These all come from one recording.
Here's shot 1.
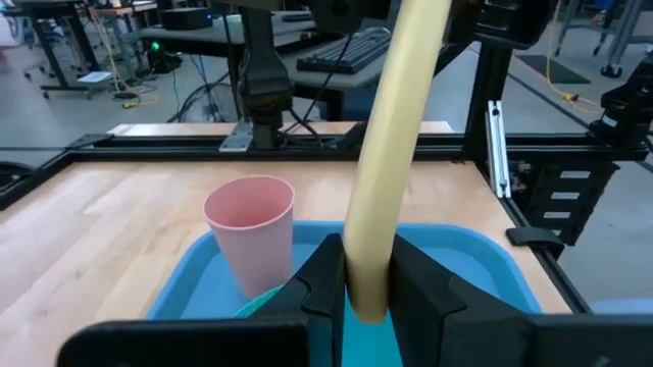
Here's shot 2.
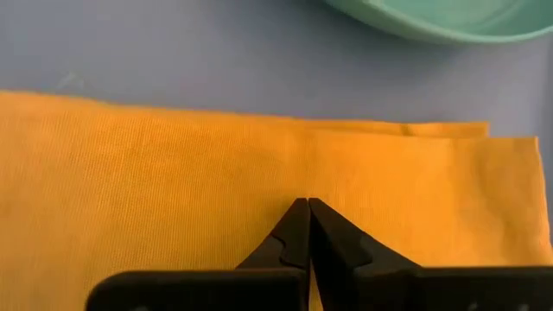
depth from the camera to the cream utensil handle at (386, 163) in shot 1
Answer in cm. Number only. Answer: 8.4
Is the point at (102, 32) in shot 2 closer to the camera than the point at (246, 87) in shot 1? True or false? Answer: True.
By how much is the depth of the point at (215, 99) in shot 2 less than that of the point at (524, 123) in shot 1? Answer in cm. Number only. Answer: 246.9
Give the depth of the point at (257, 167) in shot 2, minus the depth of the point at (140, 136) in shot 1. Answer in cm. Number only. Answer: -54.6
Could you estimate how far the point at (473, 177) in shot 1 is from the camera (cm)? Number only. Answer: 52.2
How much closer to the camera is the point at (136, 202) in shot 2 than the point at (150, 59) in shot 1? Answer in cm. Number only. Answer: 455.4
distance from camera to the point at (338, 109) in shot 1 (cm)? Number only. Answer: 82.2
